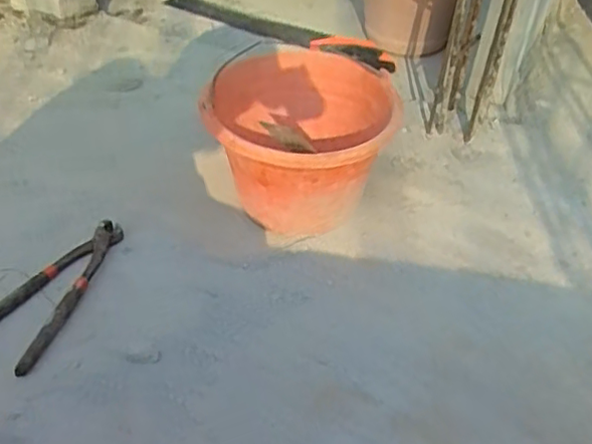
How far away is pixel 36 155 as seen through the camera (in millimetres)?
936

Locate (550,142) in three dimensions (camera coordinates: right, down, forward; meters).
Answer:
(0.386, -0.121, 0.948)

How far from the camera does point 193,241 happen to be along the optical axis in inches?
31.14

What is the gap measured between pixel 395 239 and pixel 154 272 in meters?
0.301

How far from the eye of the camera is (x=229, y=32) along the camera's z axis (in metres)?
1.245

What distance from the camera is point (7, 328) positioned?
678 mm

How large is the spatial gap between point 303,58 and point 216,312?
359mm

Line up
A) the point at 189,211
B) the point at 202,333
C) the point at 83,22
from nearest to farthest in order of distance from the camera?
the point at 202,333 < the point at 189,211 < the point at 83,22

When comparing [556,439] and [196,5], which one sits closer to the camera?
[556,439]

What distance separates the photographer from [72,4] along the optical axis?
4.144 feet

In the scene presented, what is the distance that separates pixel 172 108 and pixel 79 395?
514 millimetres

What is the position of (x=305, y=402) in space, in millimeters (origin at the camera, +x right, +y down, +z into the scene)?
(9, 179, 621)

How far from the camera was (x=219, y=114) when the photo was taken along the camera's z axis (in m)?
0.793

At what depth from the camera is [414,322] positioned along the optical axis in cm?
67.9

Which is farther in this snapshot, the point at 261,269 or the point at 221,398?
the point at 261,269

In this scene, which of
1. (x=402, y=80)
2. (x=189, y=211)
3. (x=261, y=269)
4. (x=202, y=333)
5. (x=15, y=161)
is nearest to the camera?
(x=202, y=333)

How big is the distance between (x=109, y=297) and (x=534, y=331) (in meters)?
0.478

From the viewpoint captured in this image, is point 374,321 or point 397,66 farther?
point 397,66

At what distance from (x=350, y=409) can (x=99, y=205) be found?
1.512ft

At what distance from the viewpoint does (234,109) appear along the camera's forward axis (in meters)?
0.814

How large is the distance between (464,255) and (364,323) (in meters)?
0.180

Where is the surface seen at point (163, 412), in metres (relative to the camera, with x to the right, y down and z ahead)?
(-0.130, 0.187, 0.613)

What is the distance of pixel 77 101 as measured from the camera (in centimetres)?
104.3
